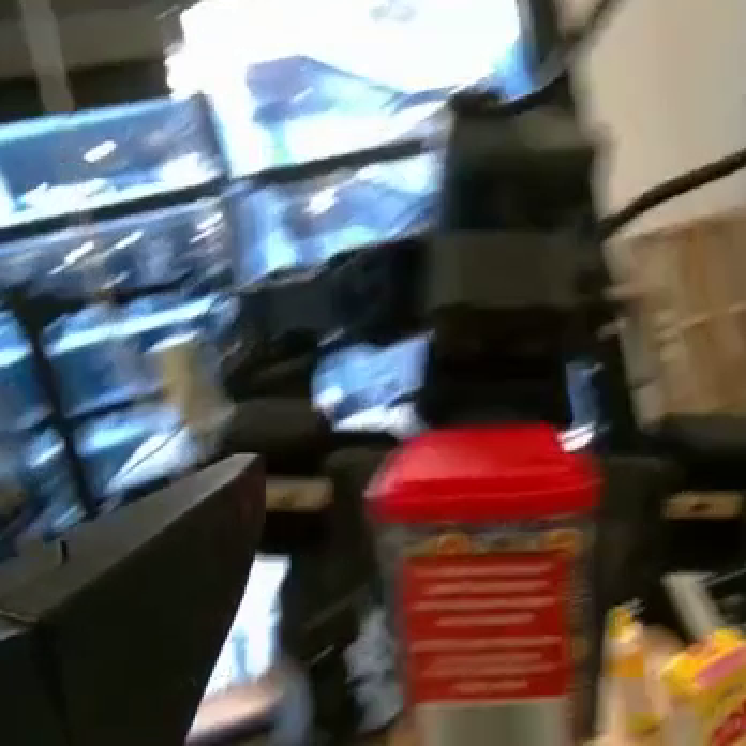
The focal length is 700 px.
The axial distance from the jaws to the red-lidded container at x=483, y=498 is 2.7 centimeters.
